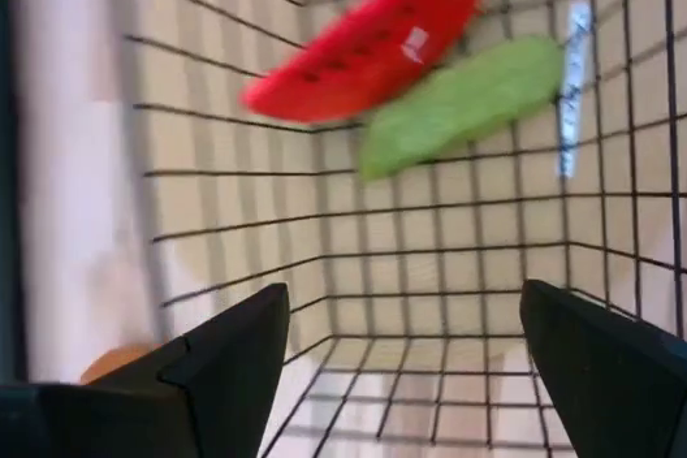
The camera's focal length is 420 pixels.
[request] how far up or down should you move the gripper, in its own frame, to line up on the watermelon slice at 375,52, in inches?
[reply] up 2.6 in
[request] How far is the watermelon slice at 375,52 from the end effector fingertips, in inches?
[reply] 6.3 in
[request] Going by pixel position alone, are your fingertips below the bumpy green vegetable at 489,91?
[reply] yes
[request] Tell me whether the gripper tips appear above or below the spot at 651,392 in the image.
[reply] above
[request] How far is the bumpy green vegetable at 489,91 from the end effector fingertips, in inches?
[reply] 5.9 in
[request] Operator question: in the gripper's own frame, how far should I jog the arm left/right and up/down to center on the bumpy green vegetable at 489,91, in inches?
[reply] right 2.1 in / up 1.9 in
